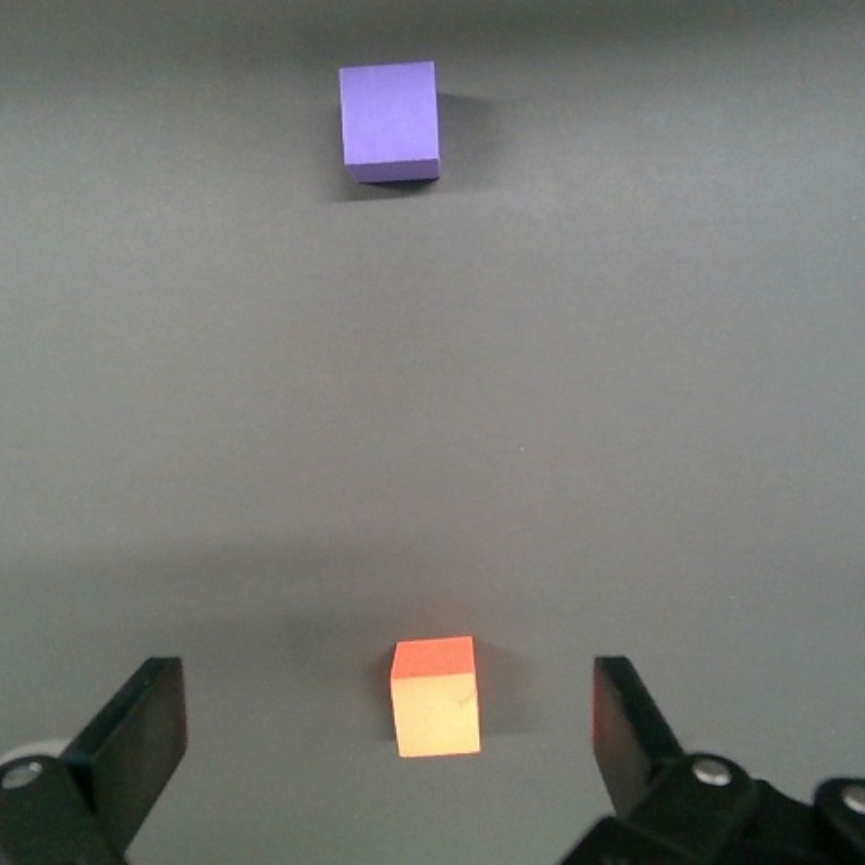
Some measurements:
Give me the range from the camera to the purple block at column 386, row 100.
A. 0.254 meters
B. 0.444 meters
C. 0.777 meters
B
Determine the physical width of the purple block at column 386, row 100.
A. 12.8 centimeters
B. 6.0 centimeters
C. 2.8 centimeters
B
